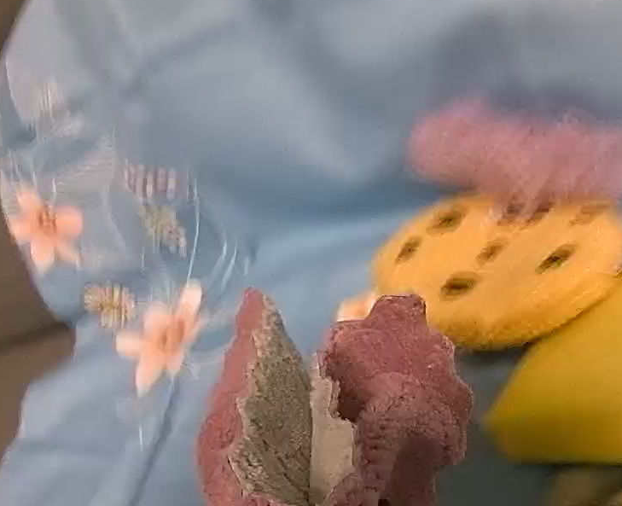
Query: Would the yellow wedge sponge @ 604,386 be farther from the viewpoint than the point at 566,311?
Result: No.
Query: The point at 160,79 and the point at 384,414: which one is nearer to the camera?
Result: The point at 384,414.
Query: How far away from the viewer does the point at 598,448 sit? Roughly is fine.
Result: ~134 mm.
Query: How much distance lies between the yellow wedge sponge @ 604,386 and the point at 601,317, point to point? Roughly is fine.
Result: ~33 mm.
Query: Is the point at 299,321 nearer the camera than the point at 35,421, or is it the reverse?
Result: The point at 299,321.
Query: From this vantage point, how far off is the point at 601,317? Roughly is fine.
Result: ~166 mm.
Query: Taking depth into account, what's the distance between the point at 384,414 and the point at 35,421? Roughly is fine.
Result: ~425 mm.
